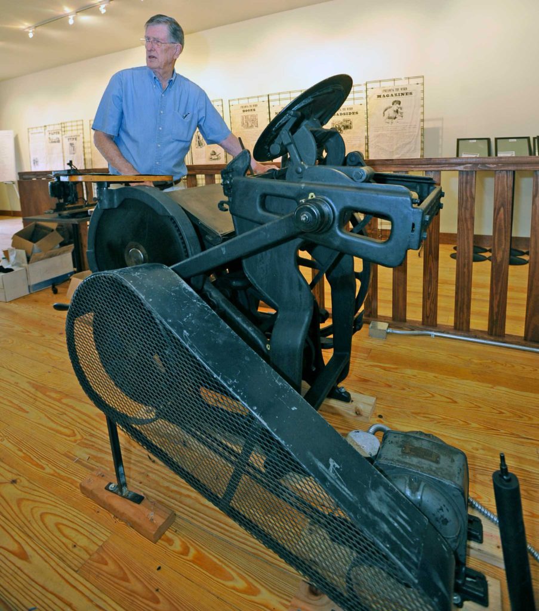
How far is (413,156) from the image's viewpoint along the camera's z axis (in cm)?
526

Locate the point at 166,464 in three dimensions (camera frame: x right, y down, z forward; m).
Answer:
(-0.25, 0.39, 1.13)

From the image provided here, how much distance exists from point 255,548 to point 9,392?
1454 millimetres

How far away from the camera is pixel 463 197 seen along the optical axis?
248 centimetres

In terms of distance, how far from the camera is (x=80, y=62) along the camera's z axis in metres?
8.20

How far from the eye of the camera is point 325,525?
90 cm

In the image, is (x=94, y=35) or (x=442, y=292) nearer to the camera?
(x=442, y=292)

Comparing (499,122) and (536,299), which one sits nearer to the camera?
(536,299)

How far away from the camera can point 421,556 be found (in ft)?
2.75

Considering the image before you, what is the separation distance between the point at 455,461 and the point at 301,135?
35.4 inches

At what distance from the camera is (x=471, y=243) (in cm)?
252

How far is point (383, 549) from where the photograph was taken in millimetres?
824

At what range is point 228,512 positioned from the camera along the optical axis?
1.02 meters

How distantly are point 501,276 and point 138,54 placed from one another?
6.98 meters

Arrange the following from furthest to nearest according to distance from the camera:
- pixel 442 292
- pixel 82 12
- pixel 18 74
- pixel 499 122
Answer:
pixel 18 74
pixel 82 12
pixel 499 122
pixel 442 292

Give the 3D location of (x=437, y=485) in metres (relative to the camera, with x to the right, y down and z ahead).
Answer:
(0.37, 0.39, 1.01)

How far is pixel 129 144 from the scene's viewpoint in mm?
2348

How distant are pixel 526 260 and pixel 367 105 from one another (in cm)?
251

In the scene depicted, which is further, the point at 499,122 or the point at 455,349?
the point at 499,122

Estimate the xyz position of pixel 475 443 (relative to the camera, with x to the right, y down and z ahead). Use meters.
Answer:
(0.74, 0.50, 1.66)

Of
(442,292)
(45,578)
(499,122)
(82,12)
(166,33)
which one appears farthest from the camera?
(82,12)

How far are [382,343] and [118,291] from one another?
1.79m

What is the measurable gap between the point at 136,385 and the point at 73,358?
285 millimetres
